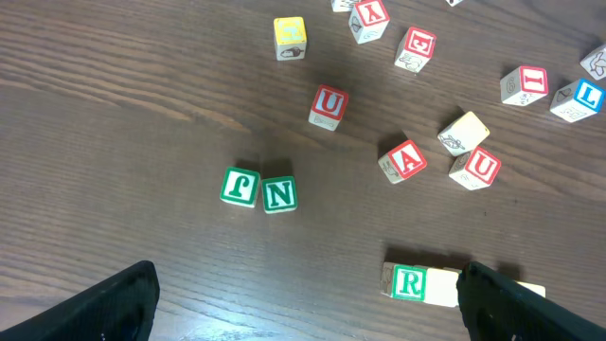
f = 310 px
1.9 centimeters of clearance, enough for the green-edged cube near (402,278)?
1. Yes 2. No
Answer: 2
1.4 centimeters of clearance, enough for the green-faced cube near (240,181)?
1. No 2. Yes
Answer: 1
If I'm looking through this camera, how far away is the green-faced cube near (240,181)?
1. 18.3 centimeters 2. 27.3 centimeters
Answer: 2
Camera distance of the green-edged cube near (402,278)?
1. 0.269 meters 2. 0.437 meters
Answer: 1
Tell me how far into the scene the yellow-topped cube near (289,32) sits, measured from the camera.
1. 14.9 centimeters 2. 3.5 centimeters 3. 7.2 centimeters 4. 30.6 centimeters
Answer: 4
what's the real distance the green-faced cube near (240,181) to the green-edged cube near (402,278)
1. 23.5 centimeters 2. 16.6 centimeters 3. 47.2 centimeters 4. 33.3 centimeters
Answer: 2
